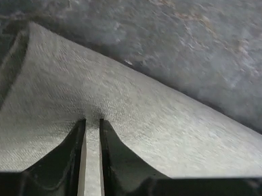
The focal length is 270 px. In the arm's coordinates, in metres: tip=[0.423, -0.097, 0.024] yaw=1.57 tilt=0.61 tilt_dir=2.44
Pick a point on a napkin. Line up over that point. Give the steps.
Napkin: at (65, 86)
Going straight down, the gripper lands at: (86, 120)
Error right in the image ≈ -0.012 m
Error up in the image ≈ 0.024 m
Image right, in the arm's axes = (cos(yaw), sin(yaw)) = (cos(1.57), sin(1.57)) = (0.001, 1.000)
Image up, in the arm's axes = (-sin(yaw), cos(yaw)) = (-1.000, 0.001)
Move = error right × image right + error up × image up = -0.012 × (0.001, 1.000) + 0.024 × (-1.000, 0.001) = (-0.024, -0.012) m
New position = tip + move = (0.423, -0.097) + (-0.024, -0.012) = (0.399, -0.109) m
Distance to move = √((-0.024)² + (-0.012)²) = 0.027 m
Lined up already (within 0.02 m)? 0.027 ≥ 0.02, so no
